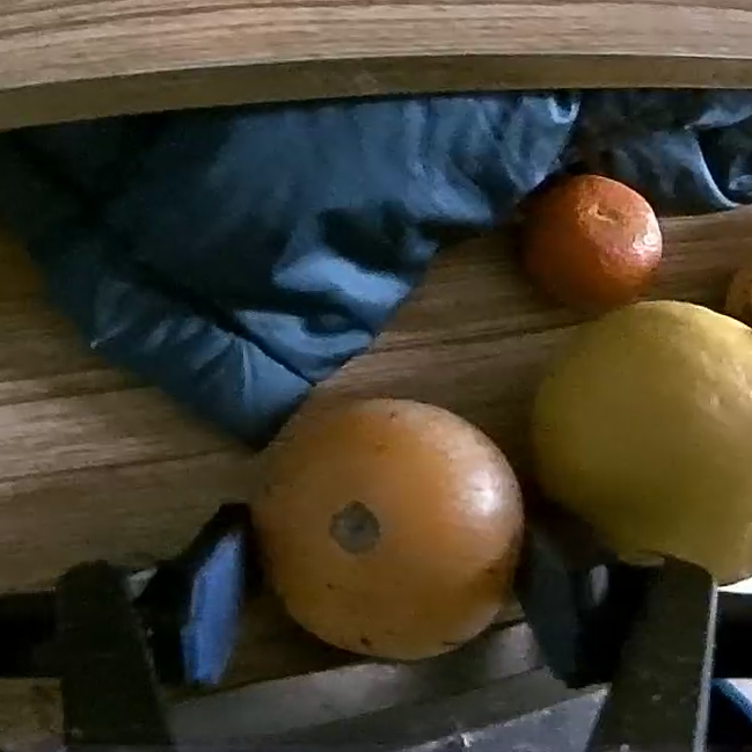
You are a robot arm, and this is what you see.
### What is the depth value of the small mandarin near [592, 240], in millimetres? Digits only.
188

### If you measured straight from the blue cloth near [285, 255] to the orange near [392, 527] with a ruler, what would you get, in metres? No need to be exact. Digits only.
0.06

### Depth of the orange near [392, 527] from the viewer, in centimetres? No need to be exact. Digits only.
12

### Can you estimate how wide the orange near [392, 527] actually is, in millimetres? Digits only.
43

